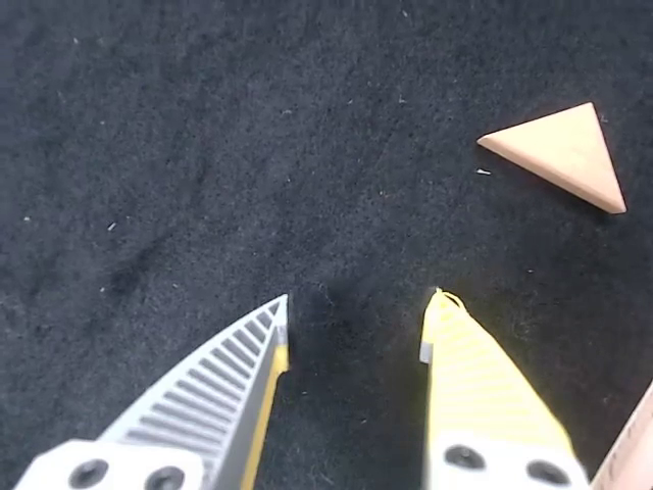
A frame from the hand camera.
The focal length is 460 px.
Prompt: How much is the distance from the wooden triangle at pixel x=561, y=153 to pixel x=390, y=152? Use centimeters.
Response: about 5.0cm

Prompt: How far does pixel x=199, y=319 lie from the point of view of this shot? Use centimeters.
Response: about 14.1cm

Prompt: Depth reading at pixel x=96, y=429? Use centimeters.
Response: about 13.9cm

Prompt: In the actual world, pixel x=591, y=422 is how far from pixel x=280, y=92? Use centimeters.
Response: about 14.0cm

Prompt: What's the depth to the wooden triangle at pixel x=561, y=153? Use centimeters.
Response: about 13.9cm

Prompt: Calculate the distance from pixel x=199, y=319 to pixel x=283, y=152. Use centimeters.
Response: about 5.7cm

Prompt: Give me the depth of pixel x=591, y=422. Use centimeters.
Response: about 14.3cm

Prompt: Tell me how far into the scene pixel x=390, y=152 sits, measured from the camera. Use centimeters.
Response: about 14.4cm

